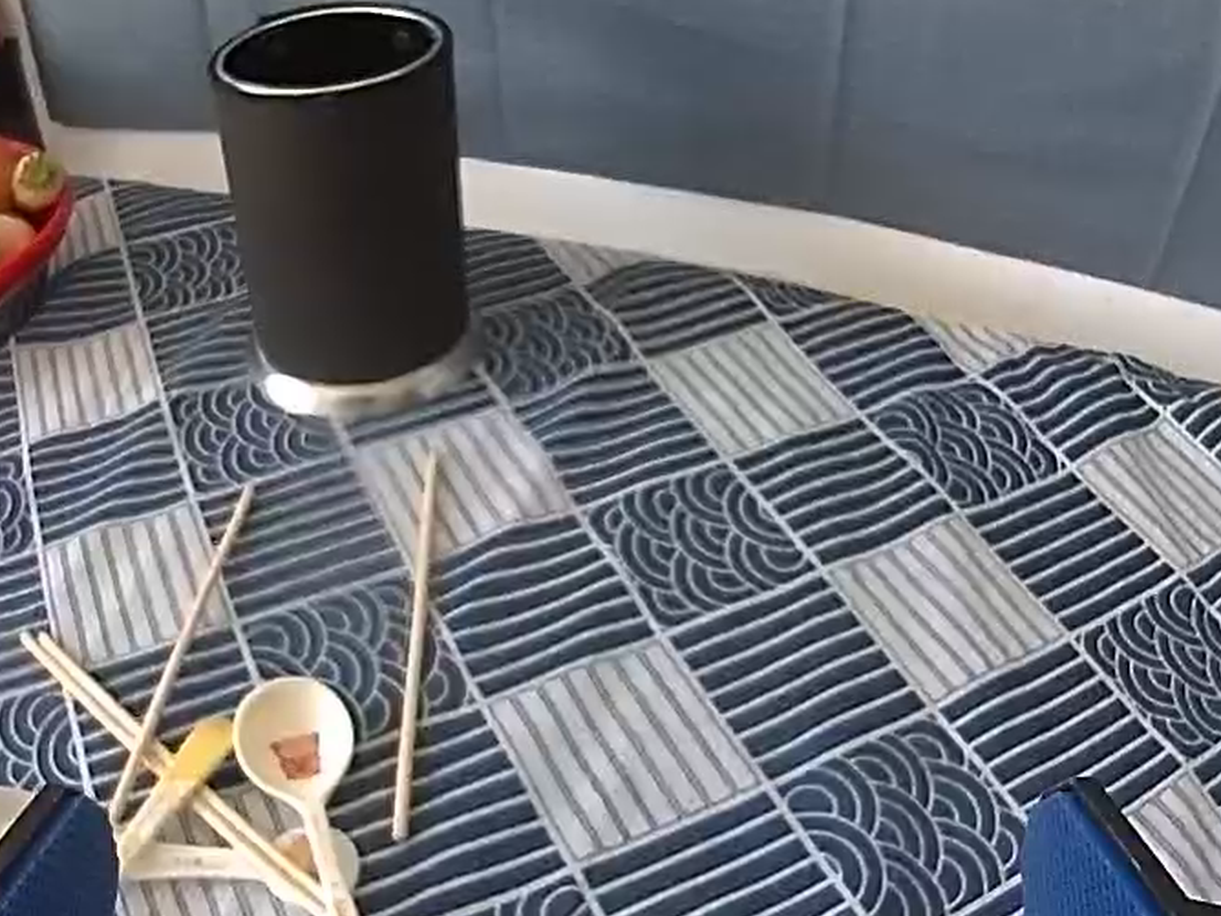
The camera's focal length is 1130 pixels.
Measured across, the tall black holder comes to 0.098 metres.
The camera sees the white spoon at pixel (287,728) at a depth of 0.384 metres.
